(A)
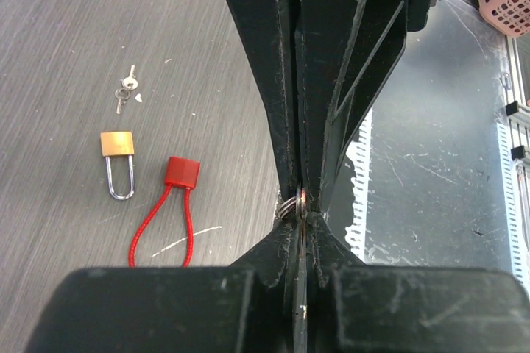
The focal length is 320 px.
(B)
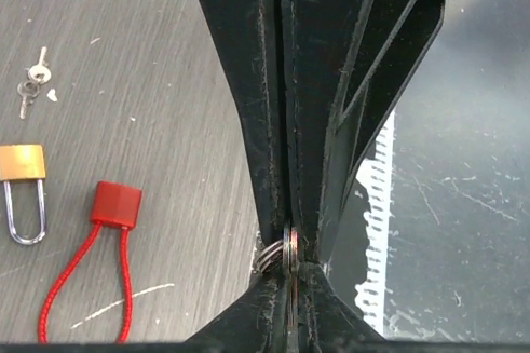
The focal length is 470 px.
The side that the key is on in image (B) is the left.
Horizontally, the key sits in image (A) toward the left.
